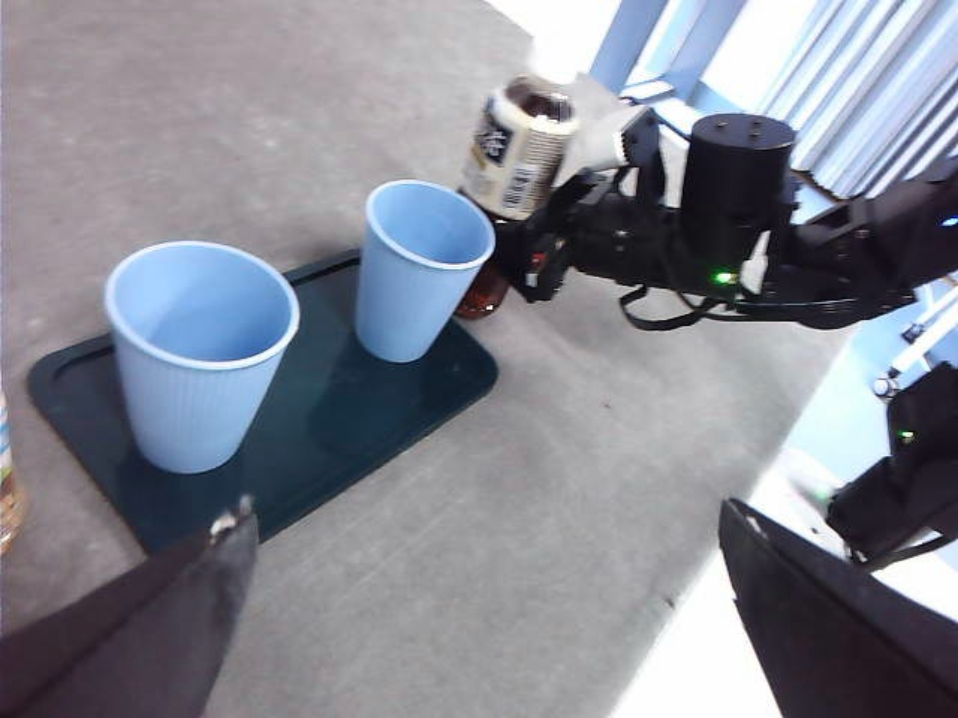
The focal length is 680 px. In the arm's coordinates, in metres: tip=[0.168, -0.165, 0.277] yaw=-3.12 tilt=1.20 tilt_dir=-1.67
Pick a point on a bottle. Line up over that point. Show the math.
Bottle: at (527, 123)
Spot straight below the gripper: below the picture
Gap right in the picture: about 0.044 m
Gap up in the picture: about 0.344 m
Picture right, in the arm's axes = (cos(yaw), sin(yaw)) = (cos(-3.12), sin(-3.12)) = (-1.000, -0.022)
Picture up, in the arm's axes = (-sin(yaw), cos(yaw)) = (0.022, -1.000)
Move = gap right * picture right + gap up * picture up = 0.044 * (-1.000, -0.022) + 0.344 * (0.022, -1.000) = (-0.036, -0.345) m
Target = tip + move = (0.168, -0.165) + (-0.036, -0.345) = (0.132, -0.510) m
Distance to move = sqrt((-0.036)^2 + (-0.345)^2) = 0.347 m
Lined up already (within 0.02 m)? 0.347 >= 0.02, so no
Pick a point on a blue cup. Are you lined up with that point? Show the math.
Blue cup: at (430, 238)
Spot straight below the gripper: below the picture
Gap right in the picture: about 0.006 m
Gap up in the picture: about 0.341 m
Picture right, in the arm's axes = (cos(yaw), sin(yaw)) = (cos(-3.12), sin(-3.12)) = (-1.000, -0.022)
Picture up, in the arm's axes = (-sin(yaw), cos(yaw)) = (0.022, -1.000)
Move = gap right * picture right + gap up * picture up = 0.006 * (-1.000, -0.022) + 0.341 * (0.022, -1.000) = (0.002, -0.341) m
Target = tip + move = (0.168, -0.165) + (0.002, -0.341) = (0.170, -0.506) m
Distance to move = sqrt(0.002^2 + (-0.341)^2) = 0.341 m
Lined up (within 0.02 m)? 0.341 >= 0.02, so no
